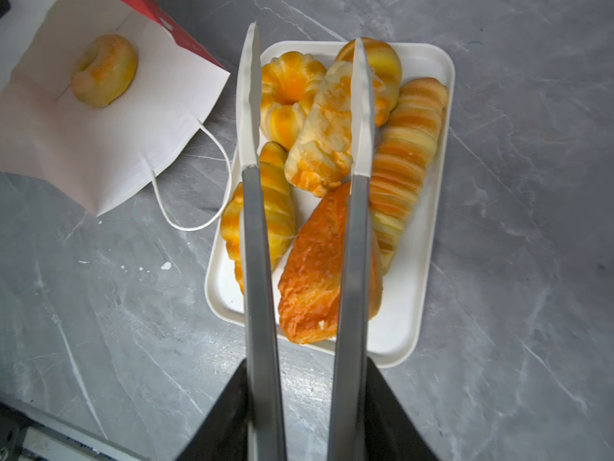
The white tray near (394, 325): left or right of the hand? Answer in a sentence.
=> For alignment with the white tray near (394, 325), the direction of travel is right.
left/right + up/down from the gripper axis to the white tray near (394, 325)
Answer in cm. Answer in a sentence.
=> The sideways and vertical offset from the gripper's axis to the white tray near (394, 325) is 8.7 cm to the right and 10.5 cm down.
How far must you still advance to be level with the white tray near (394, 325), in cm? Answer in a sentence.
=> The approach depth from the fingertips to the white tray near (394, 325) is about 11.7 cm.
